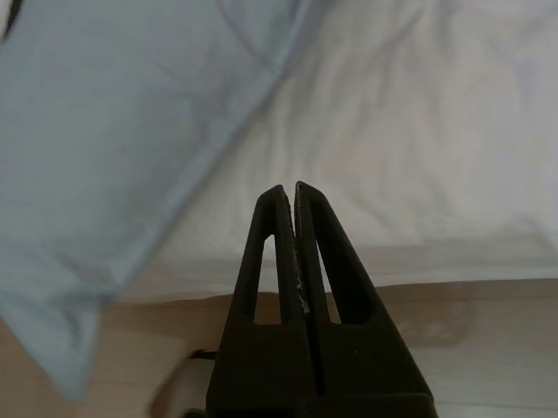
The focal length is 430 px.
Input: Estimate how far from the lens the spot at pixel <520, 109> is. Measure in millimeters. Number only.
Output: 342
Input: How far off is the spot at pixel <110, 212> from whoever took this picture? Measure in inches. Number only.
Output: 12.4
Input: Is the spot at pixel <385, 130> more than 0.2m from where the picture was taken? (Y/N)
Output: Y
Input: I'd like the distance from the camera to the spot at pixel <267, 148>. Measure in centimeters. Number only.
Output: 41.9
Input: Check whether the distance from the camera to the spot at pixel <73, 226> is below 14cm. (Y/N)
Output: N
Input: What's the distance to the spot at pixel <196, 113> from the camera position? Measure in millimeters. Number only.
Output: 309
